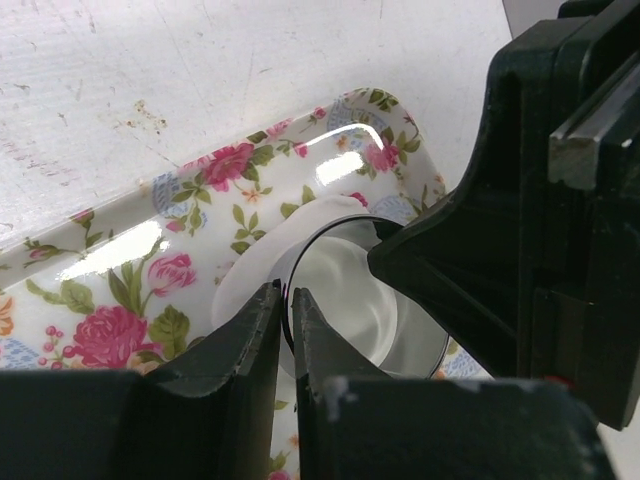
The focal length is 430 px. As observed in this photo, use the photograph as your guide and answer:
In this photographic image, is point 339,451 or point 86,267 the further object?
point 86,267

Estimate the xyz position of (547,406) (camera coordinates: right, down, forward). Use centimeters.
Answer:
(1.7, 1.2, 3.2)

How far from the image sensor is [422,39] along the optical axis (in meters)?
0.244

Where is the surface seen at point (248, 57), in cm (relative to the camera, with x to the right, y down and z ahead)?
(-3.4, -8.5, 20.2)

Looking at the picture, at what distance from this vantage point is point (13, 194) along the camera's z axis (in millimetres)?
158

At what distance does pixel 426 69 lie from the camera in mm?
243

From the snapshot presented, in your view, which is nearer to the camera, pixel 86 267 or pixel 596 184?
pixel 596 184

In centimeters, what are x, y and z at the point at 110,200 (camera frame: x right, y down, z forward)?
(-7.7, -1.5, 15.6)

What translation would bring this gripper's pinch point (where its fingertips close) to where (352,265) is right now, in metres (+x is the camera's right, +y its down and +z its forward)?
(0.025, -0.008, 0.034)

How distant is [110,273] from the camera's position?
0.166 meters

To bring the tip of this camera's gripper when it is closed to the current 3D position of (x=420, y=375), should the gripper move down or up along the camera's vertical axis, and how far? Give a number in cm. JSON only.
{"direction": "down", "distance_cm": 3.8}

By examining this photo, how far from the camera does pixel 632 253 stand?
74 millimetres

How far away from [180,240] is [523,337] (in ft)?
0.428

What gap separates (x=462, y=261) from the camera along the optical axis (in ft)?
0.453

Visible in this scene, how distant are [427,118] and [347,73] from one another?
0.051 m

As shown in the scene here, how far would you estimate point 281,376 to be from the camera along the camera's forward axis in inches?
7.38

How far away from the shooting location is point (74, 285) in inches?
6.31

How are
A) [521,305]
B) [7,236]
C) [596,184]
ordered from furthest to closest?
[7,236] → [521,305] → [596,184]

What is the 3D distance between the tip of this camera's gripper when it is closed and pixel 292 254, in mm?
34

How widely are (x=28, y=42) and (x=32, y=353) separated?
0.121 meters

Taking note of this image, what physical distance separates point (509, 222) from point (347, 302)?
83 mm

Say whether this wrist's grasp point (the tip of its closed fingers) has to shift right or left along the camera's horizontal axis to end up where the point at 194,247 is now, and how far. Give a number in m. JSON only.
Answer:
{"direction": "left", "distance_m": 0.041}

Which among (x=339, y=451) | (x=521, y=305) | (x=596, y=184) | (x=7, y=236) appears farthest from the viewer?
(x=7, y=236)

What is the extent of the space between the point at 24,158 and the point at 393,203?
163mm

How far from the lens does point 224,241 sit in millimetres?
185

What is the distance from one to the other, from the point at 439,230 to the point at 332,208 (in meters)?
0.077

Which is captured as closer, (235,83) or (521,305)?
(521,305)
